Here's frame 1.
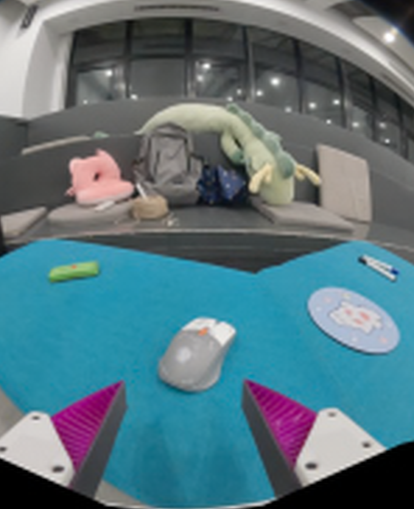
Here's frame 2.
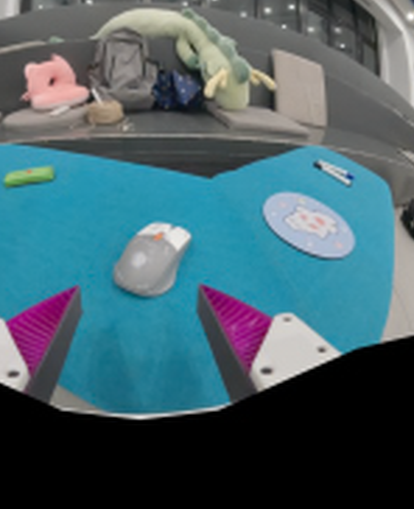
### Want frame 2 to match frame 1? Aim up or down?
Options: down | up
up

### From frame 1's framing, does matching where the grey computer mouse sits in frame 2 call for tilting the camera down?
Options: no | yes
yes

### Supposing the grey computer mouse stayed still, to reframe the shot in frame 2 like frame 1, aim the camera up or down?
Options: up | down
up

